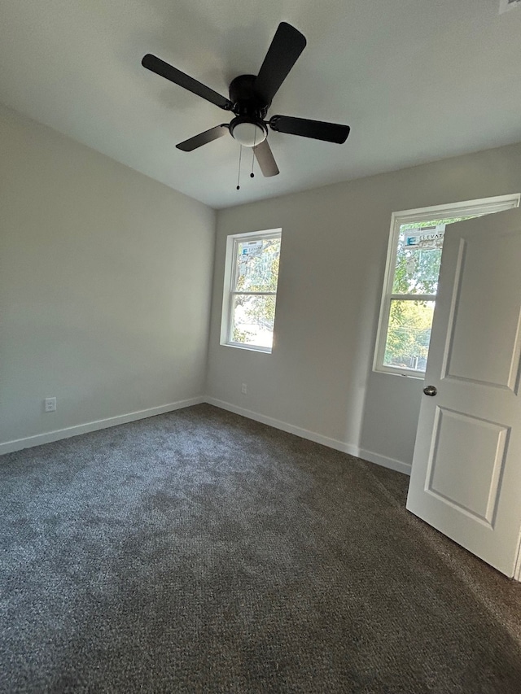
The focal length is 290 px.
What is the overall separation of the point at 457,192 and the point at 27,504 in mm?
3835

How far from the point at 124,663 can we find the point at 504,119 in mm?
3452

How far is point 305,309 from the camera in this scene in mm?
3148

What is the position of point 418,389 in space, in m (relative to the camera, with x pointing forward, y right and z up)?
(2.53, 1.37, -0.37)

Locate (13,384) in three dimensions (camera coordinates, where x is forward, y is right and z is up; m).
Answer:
(2.43, -2.07, -0.31)

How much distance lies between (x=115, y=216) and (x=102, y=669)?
321cm

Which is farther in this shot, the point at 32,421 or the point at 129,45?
the point at 32,421

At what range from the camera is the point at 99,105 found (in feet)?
6.73

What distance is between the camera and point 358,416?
2854mm

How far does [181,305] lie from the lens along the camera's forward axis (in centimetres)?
370

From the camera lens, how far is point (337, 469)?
258cm

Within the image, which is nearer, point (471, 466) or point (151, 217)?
point (471, 466)

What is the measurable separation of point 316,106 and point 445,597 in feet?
9.52

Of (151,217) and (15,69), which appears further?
(151,217)

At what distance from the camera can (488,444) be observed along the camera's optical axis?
169 cm

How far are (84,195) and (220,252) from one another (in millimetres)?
1659

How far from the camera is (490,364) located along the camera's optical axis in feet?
5.53

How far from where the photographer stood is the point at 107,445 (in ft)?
8.88

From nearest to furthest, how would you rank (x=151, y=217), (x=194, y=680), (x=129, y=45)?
(x=194, y=680)
(x=129, y=45)
(x=151, y=217)

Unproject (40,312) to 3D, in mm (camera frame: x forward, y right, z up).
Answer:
(2514, -1908, 296)

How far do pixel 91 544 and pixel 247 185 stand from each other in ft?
10.8

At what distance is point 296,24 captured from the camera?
4.58 ft

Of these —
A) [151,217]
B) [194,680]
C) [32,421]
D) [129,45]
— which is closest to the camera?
[194,680]
